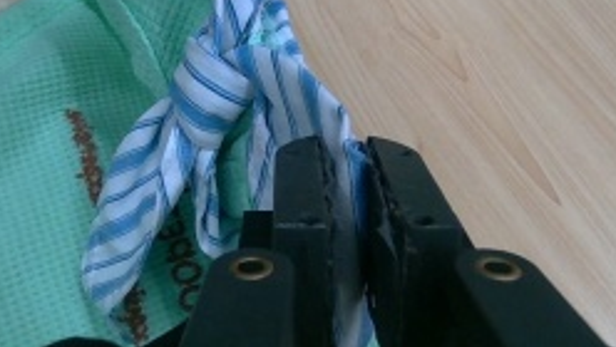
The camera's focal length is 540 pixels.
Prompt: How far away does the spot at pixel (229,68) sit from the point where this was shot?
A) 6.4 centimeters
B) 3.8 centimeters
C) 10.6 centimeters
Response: C) 10.6 centimeters

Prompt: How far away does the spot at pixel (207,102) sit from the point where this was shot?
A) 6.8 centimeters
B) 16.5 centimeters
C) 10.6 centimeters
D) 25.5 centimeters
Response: C) 10.6 centimeters

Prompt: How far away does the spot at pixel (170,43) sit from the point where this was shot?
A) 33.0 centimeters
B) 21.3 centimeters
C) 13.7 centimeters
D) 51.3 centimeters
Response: C) 13.7 centimeters

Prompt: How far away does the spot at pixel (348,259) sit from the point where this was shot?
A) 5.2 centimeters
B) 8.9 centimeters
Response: B) 8.9 centimeters

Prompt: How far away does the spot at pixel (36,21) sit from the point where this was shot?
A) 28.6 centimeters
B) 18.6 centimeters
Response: B) 18.6 centimeters

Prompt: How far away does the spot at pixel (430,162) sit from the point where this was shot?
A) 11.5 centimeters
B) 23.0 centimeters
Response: B) 23.0 centimeters

